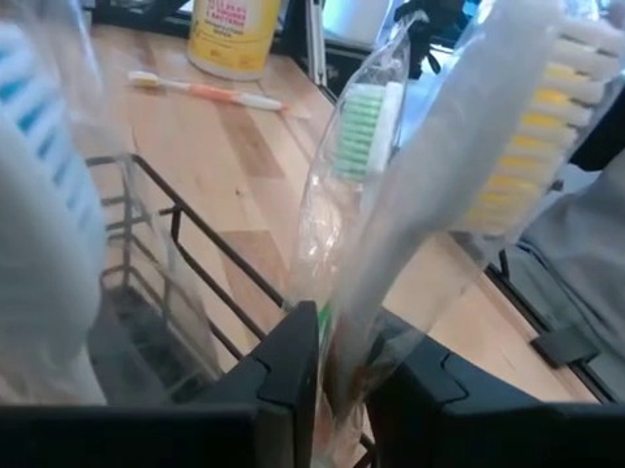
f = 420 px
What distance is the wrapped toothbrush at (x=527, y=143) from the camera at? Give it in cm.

6.1 cm, roughly.

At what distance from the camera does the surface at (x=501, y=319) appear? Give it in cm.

Roughly 33.4 cm from the viewpoint.

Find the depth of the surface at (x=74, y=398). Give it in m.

It's roughly 0.068 m from the lens.

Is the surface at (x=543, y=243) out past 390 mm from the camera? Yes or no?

Yes.

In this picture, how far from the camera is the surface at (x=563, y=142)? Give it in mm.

61 mm from the camera.

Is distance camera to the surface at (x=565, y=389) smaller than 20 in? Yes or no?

Yes.

